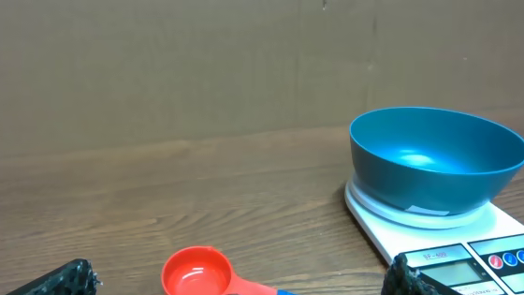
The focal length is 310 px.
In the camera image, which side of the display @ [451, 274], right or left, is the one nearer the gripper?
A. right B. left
B
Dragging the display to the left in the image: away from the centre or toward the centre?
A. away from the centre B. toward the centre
B
